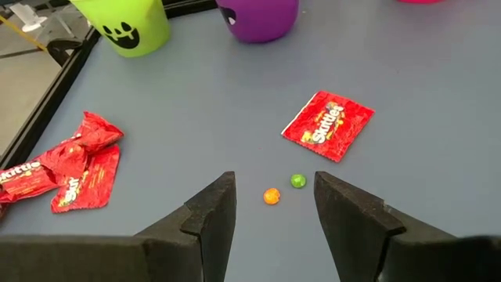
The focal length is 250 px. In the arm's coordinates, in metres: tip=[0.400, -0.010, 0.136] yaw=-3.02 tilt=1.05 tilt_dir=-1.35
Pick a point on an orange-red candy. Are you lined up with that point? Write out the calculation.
Orange-red candy: at (272, 194)
Going straight down, the gripper lands at: (294, 268)
Error right in the picture ≈ -0.015 m
Error up in the picture ≈ 0.066 m
Picture right, in the arm's axes = (cos(yaw), sin(yaw)) = (cos(-3.02), sin(-3.02)) = (-0.993, -0.121)
Picture up, in the arm's axes = (-sin(yaw), cos(yaw)) = (0.121, -0.993)
Move = error right * picture right + error up * picture up = -0.015 * (-0.993, -0.121) + 0.066 * (0.121, -0.993) = (0.023, -0.064) m
Target = tip + move = (0.400, -0.010) + (0.023, -0.064) = (0.423, -0.074) m
Distance to move = sqrt(0.023^2 + (-0.064)^2) = 0.068 m
Lined up (within 0.02 m)? 0.068 >= 0.02, so no
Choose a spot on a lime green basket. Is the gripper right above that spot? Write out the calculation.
Lime green basket: at (129, 20)
Going straight down, the gripper lands at: (294, 268)
Error right in the picture ≈ -0.221 m
Error up in the picture ≈ 0.357 m
Picture right, in the arm's axes = (cos(yaw), sin(yaw)) = (cos(-3.02), sin(-3.02)) = (-0.993, -0.121)
Picture up, in the arm's axes = (-sin(yaw), cos(yaw)) = (0.121, -0.993)
Move = error right * picture right + error up * picture up = -0.221 * (-0.993, -0.121) + 0.357 * (0.121, -0.993) = (0.263, -0.328) m
Target = tip + move = (0.400, -0.010) + (0.263, -0.328) = (0.663, -0.338) m
Distance to move = sqrt(0.263^2 + (-0.328)^2) = 0.420 m
Lined up (within 0.02 m)? 0.420 >= 0.02, so no
